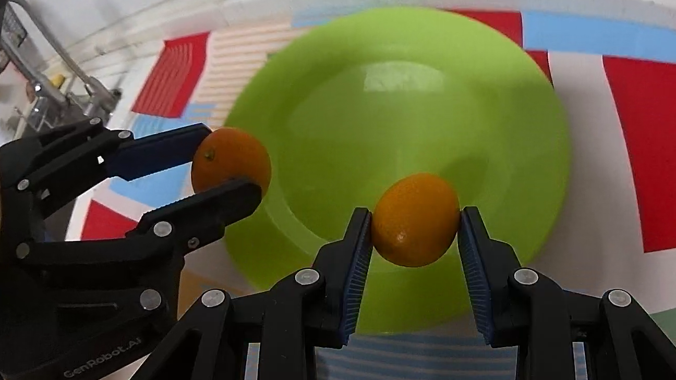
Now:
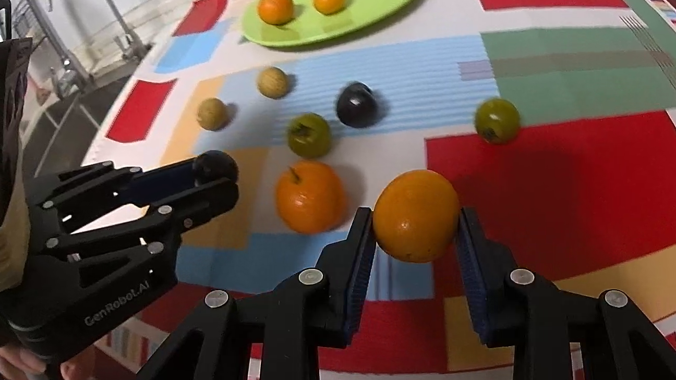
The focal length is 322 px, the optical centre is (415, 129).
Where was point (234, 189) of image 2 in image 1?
moved
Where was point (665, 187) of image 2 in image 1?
out of view
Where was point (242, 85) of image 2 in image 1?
hidden
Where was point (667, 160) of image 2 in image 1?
out of view
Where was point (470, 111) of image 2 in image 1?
out of view
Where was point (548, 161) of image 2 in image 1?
out of view
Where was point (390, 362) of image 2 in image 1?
out of view
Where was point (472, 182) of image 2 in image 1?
out of view
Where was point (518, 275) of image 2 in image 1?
on the gripper
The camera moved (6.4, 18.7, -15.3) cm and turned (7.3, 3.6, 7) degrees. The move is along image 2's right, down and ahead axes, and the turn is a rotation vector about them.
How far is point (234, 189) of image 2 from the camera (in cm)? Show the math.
Match in image 1: it moved, so can't triangulate
Depth ≈ 14.9 cm
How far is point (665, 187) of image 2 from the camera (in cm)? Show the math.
Match in image 1: out of view, so can't triangulate
Depth ≈ 15.5 cm
